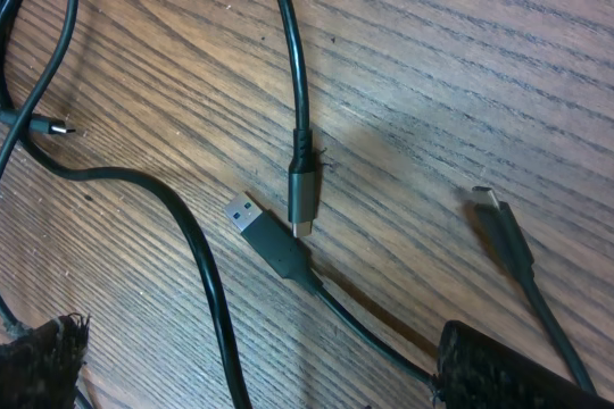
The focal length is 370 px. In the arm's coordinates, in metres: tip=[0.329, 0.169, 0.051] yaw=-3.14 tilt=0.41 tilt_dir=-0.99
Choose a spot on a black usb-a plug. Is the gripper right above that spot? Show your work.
Black usb-a plug: at (267, 236)
Going straight down, the gripper lands at: (297, 279)
Gap right in the picture ≈ -0.012 m
Gap up in the picture ≈ 0.016 m
Picture right, in the arm's axes = (cos(yaw), sin(yaw)) = (cos(-3.14), sin(-3.14)) = (-1.000, -0.002)
Picture up, in the arm's axes = (-sin(yaw), cos(yaw)) = (0.002, -1.000)
Move = gap right × picture right + gap up × picture up = -0.012 × (-1.000, -0.002) + 0.016 × (0.002, -1.000) = (0.012, -0.016) m
Goal = tip + move = (0.329, 0.169) + (0.012, -0.016) = (0.341, 0.153) m
Distance to move = √(0.012² + (-0.016)²) = 0.02000 m
Lined up (within 0.02 m)? 0.02000 ≥ 0.02, so no
